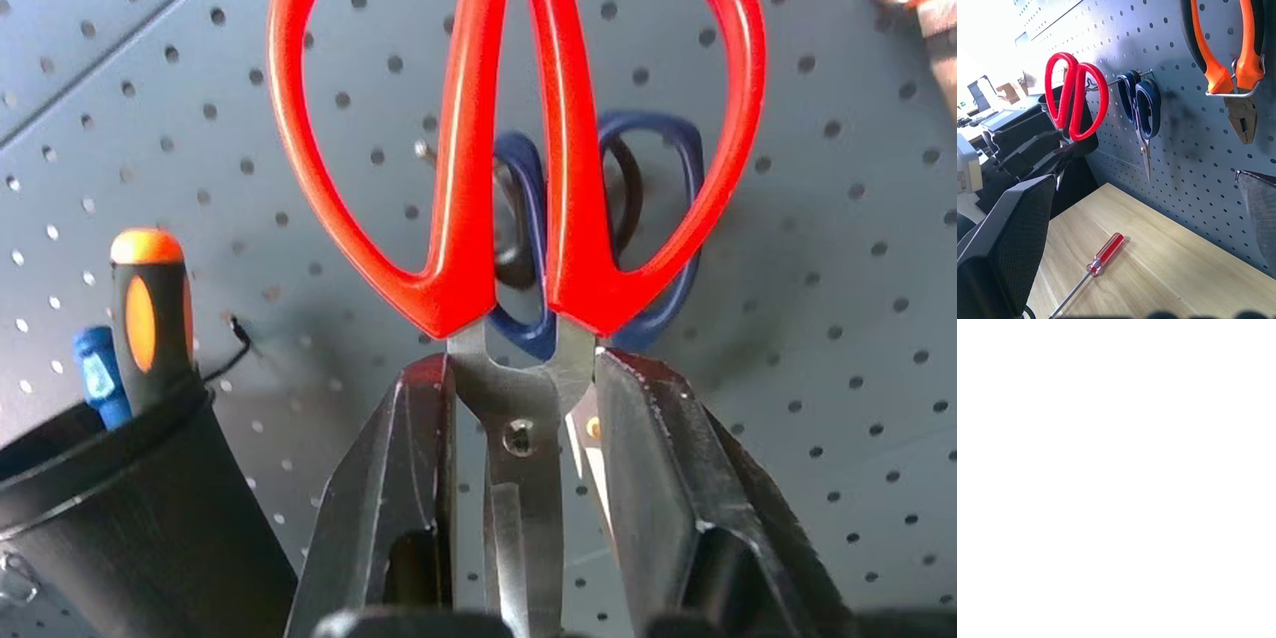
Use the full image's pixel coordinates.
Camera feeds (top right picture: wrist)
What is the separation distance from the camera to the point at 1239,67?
0.646 ft

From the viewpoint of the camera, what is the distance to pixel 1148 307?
1.144 ft

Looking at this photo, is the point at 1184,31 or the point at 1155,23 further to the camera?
the point at 1155,23

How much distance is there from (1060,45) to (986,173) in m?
0.368

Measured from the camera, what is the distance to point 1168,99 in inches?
12.49

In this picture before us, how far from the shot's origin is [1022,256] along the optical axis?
7.4 cm

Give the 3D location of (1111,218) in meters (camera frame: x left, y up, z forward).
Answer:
(0.012, -0.124, 0.544)

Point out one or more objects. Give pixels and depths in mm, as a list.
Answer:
- blue scissors (1140, 100): 303 mm

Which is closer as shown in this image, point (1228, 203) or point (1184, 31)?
point (1184, 31)

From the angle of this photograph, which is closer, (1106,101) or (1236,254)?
(1106,101)

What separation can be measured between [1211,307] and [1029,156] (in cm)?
28.3

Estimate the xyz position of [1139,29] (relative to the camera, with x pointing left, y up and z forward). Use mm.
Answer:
(-26, 151, 301)

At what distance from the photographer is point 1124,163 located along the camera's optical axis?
0.542 meters

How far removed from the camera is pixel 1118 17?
12.52 inches

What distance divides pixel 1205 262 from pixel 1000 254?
373 mm

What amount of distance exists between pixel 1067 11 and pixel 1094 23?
0.271 ft

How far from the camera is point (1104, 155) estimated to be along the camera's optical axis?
0.633 metres

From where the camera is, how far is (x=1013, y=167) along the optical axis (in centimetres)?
25.0
